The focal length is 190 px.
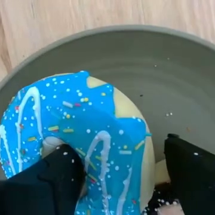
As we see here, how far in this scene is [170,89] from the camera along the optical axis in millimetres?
120

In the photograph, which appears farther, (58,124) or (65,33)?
(65,33)

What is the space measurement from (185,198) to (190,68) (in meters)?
0.075

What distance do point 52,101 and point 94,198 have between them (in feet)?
0.156

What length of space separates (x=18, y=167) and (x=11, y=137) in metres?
0.015

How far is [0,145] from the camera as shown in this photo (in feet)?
0.307

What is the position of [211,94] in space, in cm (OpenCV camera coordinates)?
(6.4, -0.8, 11.9)

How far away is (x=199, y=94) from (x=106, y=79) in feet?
0.192

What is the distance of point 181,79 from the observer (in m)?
0.118

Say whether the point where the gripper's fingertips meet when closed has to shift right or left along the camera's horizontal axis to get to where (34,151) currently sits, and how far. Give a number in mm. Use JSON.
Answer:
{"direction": "left", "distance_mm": 43}

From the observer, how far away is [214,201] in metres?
0.064

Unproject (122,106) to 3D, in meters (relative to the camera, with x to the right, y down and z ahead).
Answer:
(0.007, 0.000, 0.085)

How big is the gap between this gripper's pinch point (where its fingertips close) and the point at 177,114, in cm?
4.0

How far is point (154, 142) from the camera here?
0.410 feet

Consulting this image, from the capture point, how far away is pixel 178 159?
87 millimetres

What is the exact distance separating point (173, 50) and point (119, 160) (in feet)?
0.259

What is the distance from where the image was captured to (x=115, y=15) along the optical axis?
0.403ft

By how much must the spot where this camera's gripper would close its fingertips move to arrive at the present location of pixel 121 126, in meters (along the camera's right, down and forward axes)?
(-0.004, -0.011, -0.026)

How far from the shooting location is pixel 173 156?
0.092 meters

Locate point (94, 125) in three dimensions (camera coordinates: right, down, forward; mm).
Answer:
(-6, 8, 83)

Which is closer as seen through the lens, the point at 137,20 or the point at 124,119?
the point at 124,119

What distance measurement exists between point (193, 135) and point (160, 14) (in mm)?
79

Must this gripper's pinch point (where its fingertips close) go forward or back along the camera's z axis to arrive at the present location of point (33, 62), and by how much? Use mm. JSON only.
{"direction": "forward", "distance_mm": 19}

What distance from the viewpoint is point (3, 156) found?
3.65 inches

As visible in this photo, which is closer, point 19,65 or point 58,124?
point 58,124
